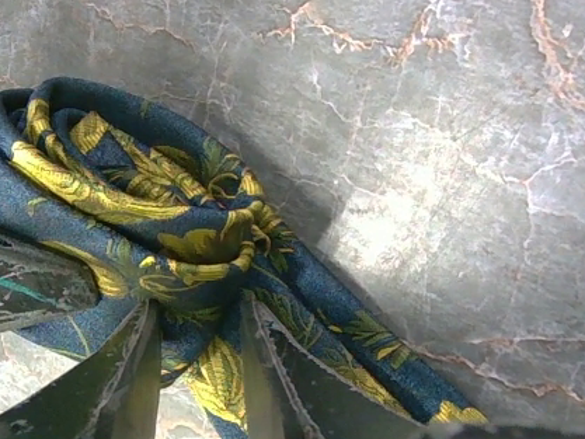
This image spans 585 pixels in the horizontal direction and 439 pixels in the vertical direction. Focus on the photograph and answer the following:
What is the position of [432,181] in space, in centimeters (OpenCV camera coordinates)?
(3.0, -0.8, 14.1)

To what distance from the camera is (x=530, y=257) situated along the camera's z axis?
13.2cm

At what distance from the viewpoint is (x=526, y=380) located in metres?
0.133

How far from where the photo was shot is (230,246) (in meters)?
0.141

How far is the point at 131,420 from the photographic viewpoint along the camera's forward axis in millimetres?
89

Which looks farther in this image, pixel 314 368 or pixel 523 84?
pixel 523 84

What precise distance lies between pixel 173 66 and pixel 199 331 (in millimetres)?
79

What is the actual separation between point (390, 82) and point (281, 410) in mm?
88

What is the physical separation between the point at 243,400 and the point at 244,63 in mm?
90

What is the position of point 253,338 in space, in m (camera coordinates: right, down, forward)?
(-0.008, 0.024, 0.121)

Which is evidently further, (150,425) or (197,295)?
(197,295)

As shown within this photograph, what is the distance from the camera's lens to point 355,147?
0.150 m

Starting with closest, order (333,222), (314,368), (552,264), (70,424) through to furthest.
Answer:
(70,424), (314,368), (552,264), (333,222)

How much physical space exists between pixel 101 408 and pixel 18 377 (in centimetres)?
16.6

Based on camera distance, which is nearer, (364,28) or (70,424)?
(70,424)

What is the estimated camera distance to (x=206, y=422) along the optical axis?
6.90 inches

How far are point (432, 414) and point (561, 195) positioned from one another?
5.3cm

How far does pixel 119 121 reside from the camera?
160 millimetres

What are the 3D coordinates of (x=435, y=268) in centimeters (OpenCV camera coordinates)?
(3.1, 1.1, 14.1)

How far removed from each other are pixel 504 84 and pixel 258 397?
8.1 centimetres

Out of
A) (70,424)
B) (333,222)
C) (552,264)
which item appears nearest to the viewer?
(70,424)

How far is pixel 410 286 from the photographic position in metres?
0.144

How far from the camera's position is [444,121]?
5.49 inches
